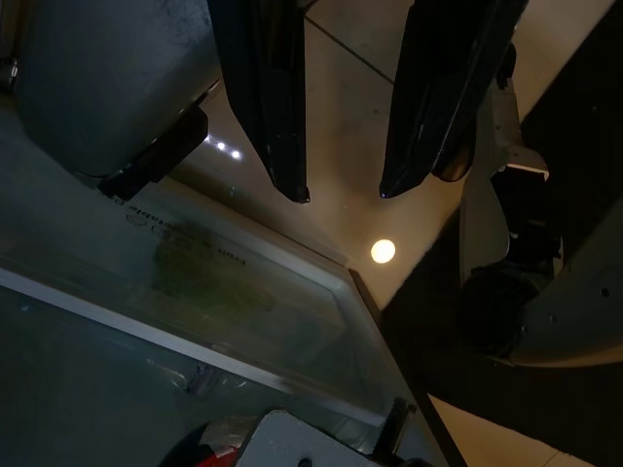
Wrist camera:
**What's the camera depth reading for the spot at <560, 337>?**
about 29.9 cm

**Can you tell if the spot at <499, 22> is closer to the camera than the spot at <284, 376>? (Y/N)**
Y

**How far is the spot at <245, 70> from me, looking through this camera?**
about 7.2 cm

**How far are the spot at <257, 114> and the spot at <560, 337> from each other?**
about 31.8 cm

